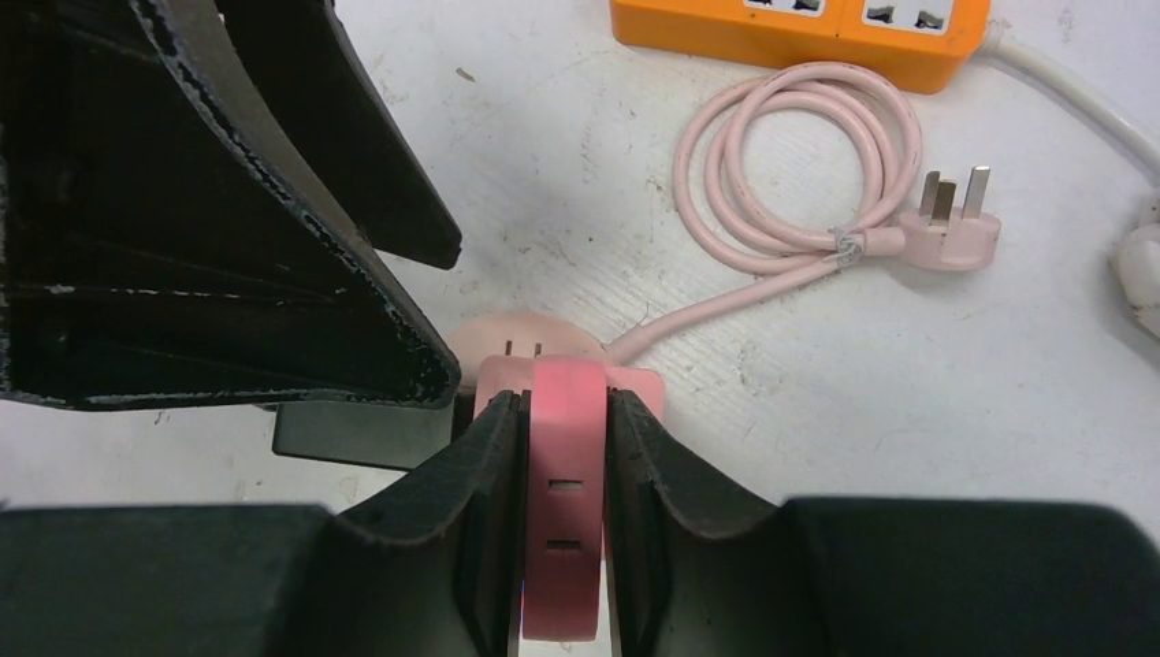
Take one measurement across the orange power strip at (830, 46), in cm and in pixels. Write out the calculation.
Real size ≈ 13.8 cm
Endpoints: (650, 46), (977, 46)
Size in pixels = 977 - 650 = 327 px
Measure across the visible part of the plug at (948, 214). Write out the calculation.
Real size ≈ 3.7 cm
Endpoints: (947, 181), (951, 270)
Size in pixels = sqrt((951 - 947)^2 + (270 - 181)^2) = 89 px
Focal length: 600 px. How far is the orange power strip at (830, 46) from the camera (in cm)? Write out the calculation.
Distance = focal length * real size / size in pixels = 600 * 13.8 / 327 = 25.3 cm
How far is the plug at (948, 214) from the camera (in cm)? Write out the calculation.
Distance = focal length * real size / size in pixels = 600 * 3.7 / 89 = 24.9 cm
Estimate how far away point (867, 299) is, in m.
0.26
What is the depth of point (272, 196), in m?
0.10
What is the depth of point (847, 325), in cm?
26.0
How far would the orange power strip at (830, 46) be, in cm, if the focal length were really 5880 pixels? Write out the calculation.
Distance = focal length * real size / size in pixels = 5880 * 13.8 / 327 = 248.1 cm
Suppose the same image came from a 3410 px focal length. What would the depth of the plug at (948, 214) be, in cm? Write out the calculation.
Distance = focal length * real size / size in pixels = 3410 * 3.7 / 89 = 141.8 cm
